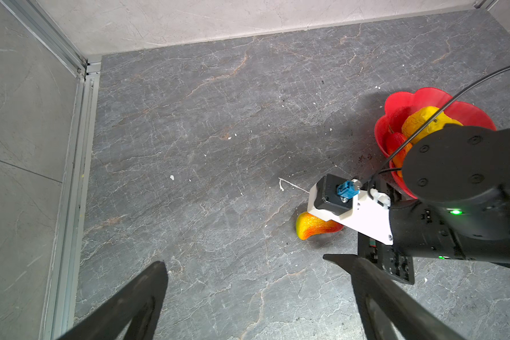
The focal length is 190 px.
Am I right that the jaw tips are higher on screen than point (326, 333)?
Yes.

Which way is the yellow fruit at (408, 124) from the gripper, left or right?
Right.

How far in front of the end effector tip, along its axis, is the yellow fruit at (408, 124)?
About 30.0 cm.

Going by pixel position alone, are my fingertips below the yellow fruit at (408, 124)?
Yes.

